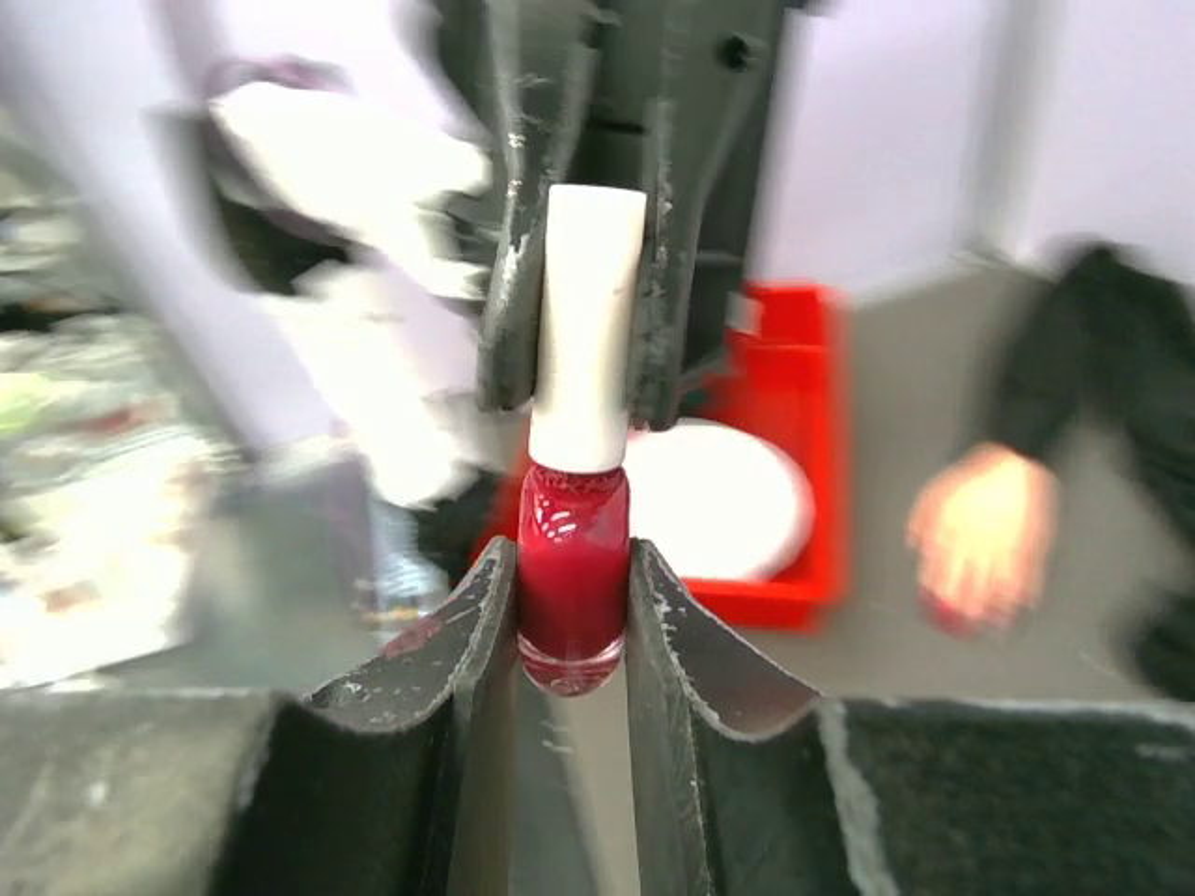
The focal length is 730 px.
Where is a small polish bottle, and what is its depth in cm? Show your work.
Location: (574, 504)
Endpoints: (529, 438), (626, 443)
Apparent size = √((626 − 529)² + (443 − 438)²) = 97 px
Actual size ≈ 1.6 cm
Distance from the camera = focal length × actual size ÷ apparent size = 730 × 1.6 ÷ 97 = 12.0 cm
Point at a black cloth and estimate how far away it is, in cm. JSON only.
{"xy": [1106, 336], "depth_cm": 74.0}
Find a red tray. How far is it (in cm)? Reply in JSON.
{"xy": [781, 396], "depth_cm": 83.2}
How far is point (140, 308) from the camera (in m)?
0.76
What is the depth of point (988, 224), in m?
0.98
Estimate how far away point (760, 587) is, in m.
0.56
